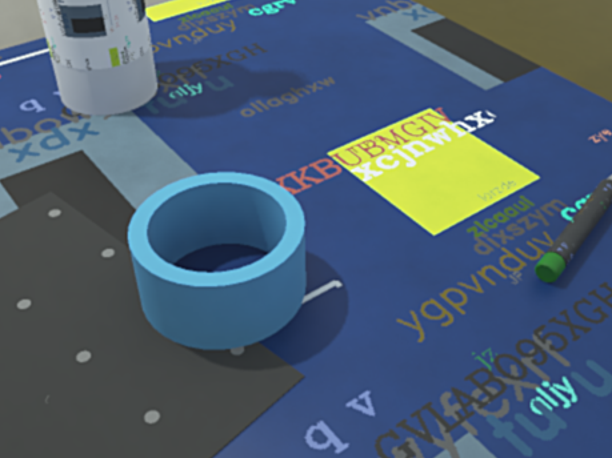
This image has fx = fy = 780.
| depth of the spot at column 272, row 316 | 42.5 centimetres |
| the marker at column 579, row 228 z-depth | 47.7 centimetres |
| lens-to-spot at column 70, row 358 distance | 42.4 centimetres |
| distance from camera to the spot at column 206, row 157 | 56.3 centimetres |
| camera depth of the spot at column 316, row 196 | 52.7 centimetres |
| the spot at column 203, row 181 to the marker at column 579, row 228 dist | 23.1 centimetres |
